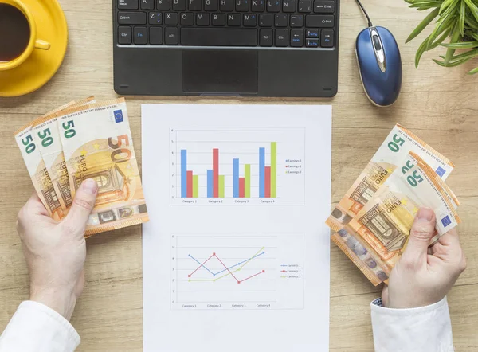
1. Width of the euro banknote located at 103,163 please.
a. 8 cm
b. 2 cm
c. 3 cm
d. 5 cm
a
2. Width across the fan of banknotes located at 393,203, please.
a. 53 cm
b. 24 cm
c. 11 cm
c
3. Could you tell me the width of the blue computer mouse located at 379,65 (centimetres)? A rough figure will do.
5 cm.
